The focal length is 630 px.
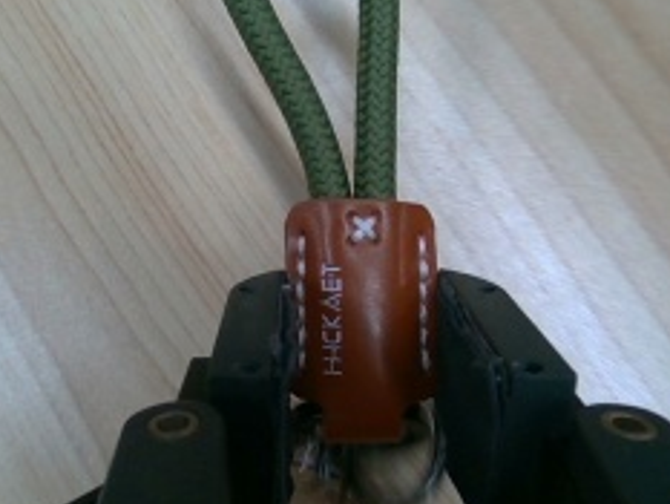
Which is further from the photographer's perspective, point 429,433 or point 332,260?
point 429,433

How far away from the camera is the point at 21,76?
0.141 meters

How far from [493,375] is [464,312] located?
0.59 inches

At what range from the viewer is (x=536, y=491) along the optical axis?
0.076 m

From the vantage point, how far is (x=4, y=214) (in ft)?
0.451

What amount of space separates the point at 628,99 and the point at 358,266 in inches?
3.10

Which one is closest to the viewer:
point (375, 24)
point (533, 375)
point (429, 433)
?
point (533, 375)

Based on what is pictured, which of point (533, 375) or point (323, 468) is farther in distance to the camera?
point (323, 468)

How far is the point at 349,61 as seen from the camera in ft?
0.452

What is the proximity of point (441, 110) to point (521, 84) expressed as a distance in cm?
1.8

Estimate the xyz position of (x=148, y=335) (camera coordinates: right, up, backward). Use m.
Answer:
(-0.041, -0.018, -0.133)

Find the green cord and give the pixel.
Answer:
(288,76)

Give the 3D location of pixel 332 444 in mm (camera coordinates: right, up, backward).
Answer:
(-1, -32, -103)

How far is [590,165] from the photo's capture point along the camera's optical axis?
133 millimetres

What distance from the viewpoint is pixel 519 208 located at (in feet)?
0.437

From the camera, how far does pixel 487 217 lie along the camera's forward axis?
5.24 inches

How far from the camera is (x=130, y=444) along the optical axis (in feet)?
0.212
